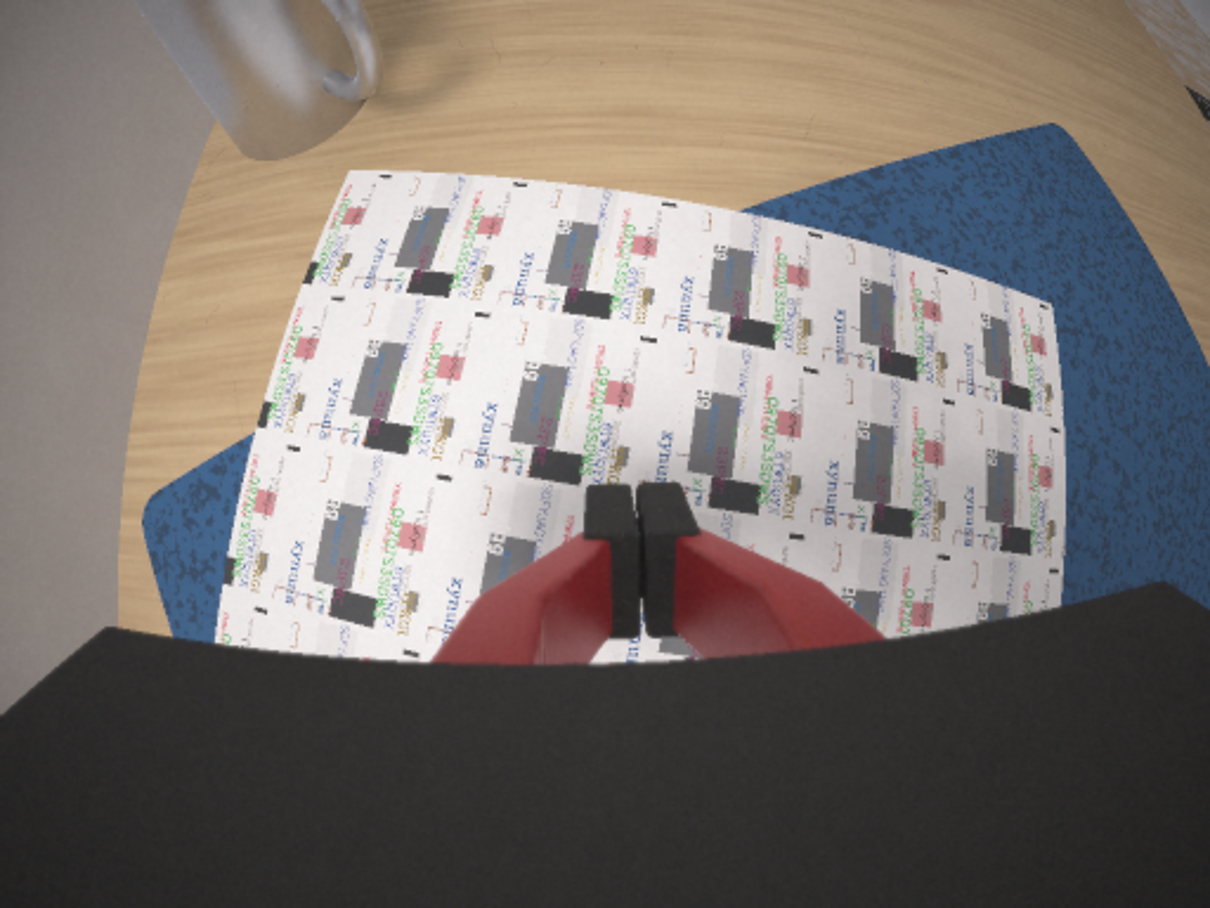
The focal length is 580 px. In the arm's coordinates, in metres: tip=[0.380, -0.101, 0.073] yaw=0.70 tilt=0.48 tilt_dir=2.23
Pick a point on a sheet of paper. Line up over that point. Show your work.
Sheet of paper: at (634, 372)
Spot straight below the gripper: (626, 538)
Gap right in the image ~ 0.005 m
Gap up in the image ~ 0.052 m
Image right, in the arm's axes = (cos(yaw), sin(yaw)) = (cos(0.70), sin(0.70)) = (0.765, 0.644)
Image up, in the arm's axes = (-sin(yaw), cos(yaw)) = (-0.644, 0.765)
Move = gap right * image right + gap up * image up = 0.005 * (0.765, 0.644) + 0.052 * (-0.644, 0.765) = (-0.030, 0.043) m
Goal = tip + move = (0.380, -0.101) + (-0.030, 0.043) = (0.350, -0.058) m
Length of the move = sqrt((-0.030)**2 + 0.043**2) = 0.052 m
Lined up to begin with (within 0.02 m)? 0.052 >= 0.02, so no
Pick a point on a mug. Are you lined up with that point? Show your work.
Mug: at (272, 67)
Spot straight below the gripper: (626, 538)
Gap right in the image ~ -0.123 m
Gap up in the image ~ 0.164 m
Image right, in the arm's axes = (cos(yaw), sin(yaw)) = (cos(0.70), sin(0.70)) = (0.765, 0.644)
Image up, in the arm's axes = (-sin(yaw), cos(yaw)) = (-0.644, 0.765)
Move = gap right * image right + gap up * image up = -0.123 * (0.765, 0.644) + 0.164 * (-0.644, 0.765) = (-0.200, 0.046) m
Goal = tip + move = (0.380, -0.101) + (-0.200, 0.046) = (0.180, -0.055) m
Length of the move = sqrt((-0.200)**2 + 0.046**2) = 0.205 m
Lined up (within 0.02 m)? 0.205 >= 0.02, so no
